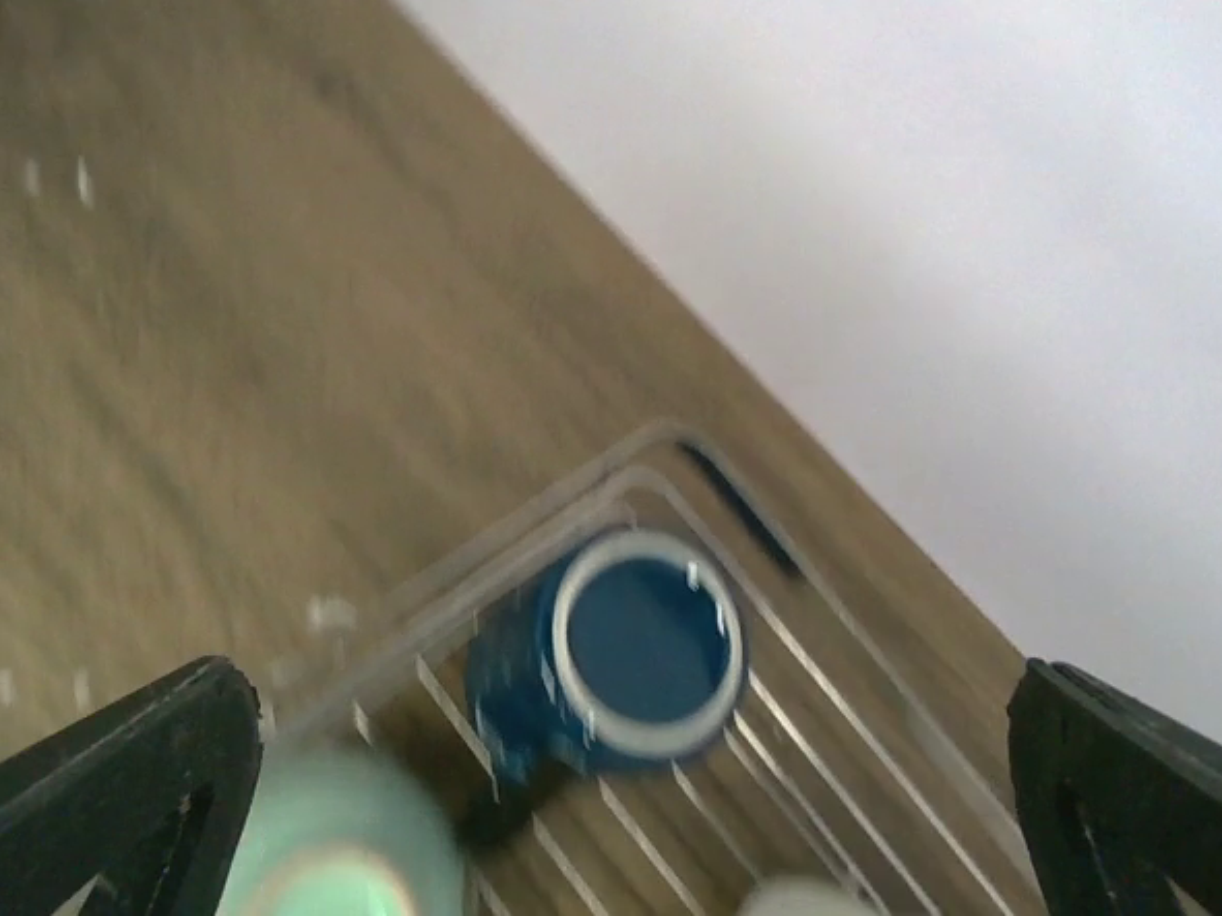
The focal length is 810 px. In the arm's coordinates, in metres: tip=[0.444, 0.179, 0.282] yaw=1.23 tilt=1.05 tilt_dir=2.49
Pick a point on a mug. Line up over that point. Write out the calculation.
Mug: pixel (608, 666)
Spot straight below the gripper: (341, 820)
Gap right in the image ≈ 0.071 m
Gap up in the image ≈ 0.046 m
Image right, in the arm's axes = (cos(yaw), sin(yaw)) = (cos(1.23), sin(1.23)) = (0.334, 0.942)
Image up, in the arm's axes = (-sin(yaw), cos(yaw)) = (-0.942, 0.334)
Move = gap right · image right + gap up · image up = 0.071 · (0.334, 0.942) + 0.046 · (-0.942, 0.334) = (-0.020, 0.082) m
Goal = tip + move = (0.444, 0.179) + (-0.020, 0.082) = (0.424, 0.261) m
Length of the move = √((-0.020)² + 0.082²) = 0.084 m
Lined up already (within 0.02 m)? 0.084 ≥ 0.02, so no
